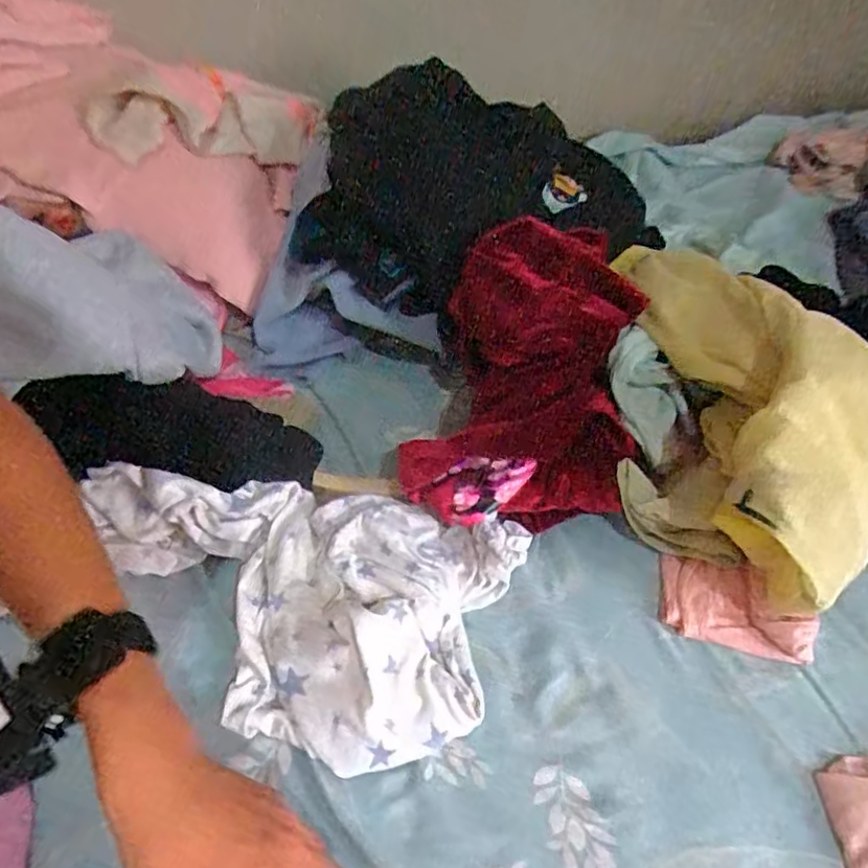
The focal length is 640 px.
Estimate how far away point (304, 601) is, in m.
0.473
